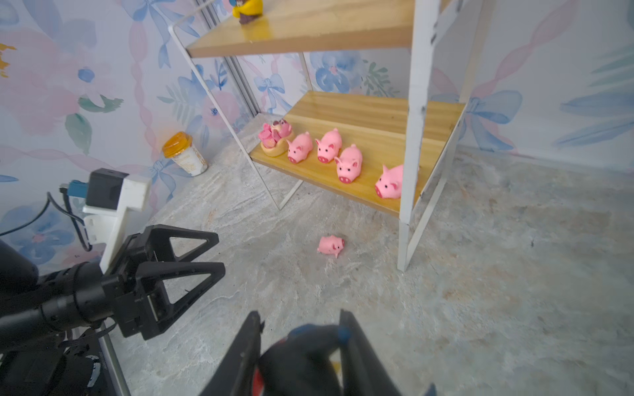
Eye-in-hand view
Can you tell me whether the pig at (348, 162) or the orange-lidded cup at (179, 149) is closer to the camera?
The pig, I think.
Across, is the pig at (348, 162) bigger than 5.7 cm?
No.
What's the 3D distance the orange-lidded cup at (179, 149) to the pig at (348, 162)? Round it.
0.56 m
